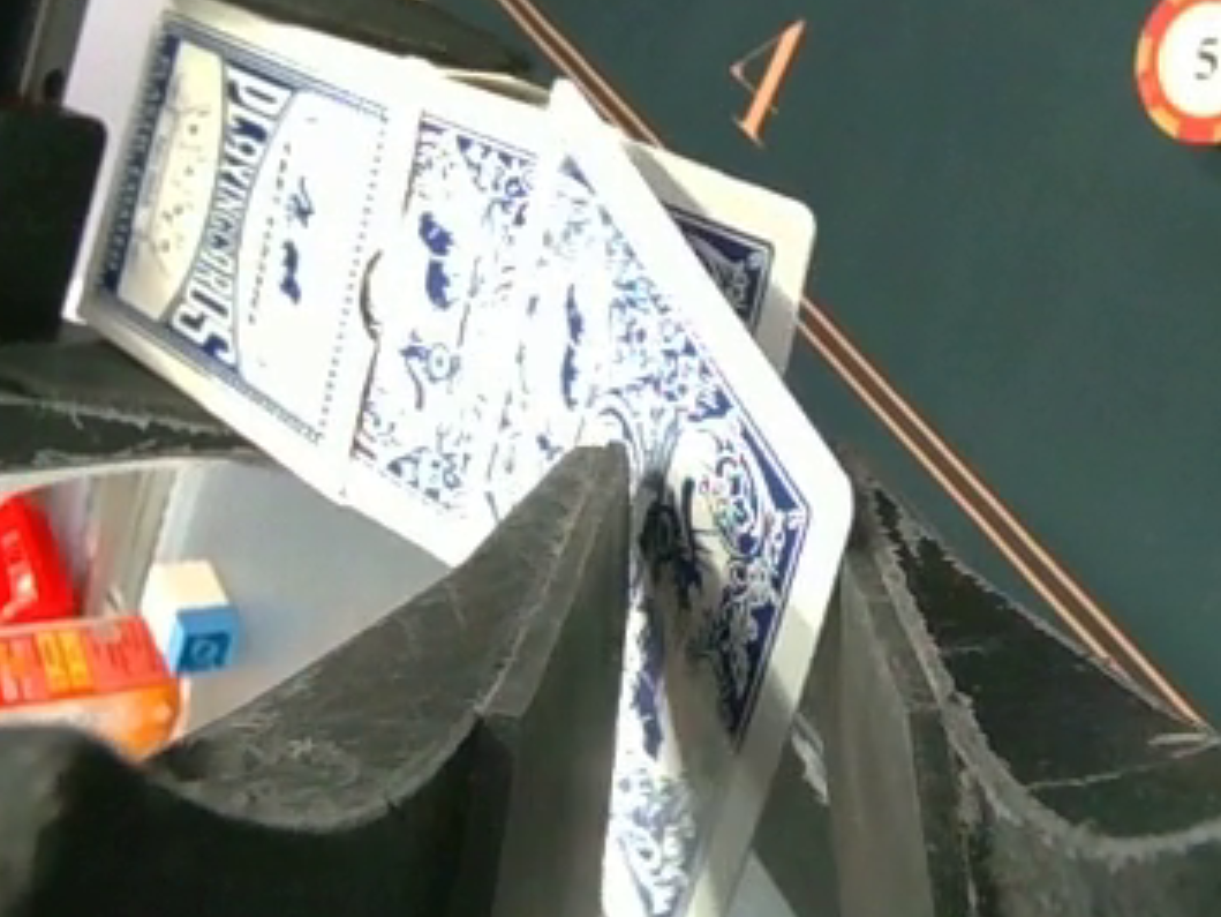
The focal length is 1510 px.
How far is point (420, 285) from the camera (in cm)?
20.6
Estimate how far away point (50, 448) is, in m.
0.236
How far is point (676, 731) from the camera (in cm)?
14.0
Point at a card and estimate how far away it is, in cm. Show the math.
Pixel: (261, 174)
Edge pixels: (207, 407), (295, 30)
Apparent span = sqrt((295 - 207)**2 + (407 - 30)**2) = 387 px
True span ~ 6.3 cm
Distance = focal length * true span / apparent span = 1510 * 6.3 / 387 = 24.6 cm
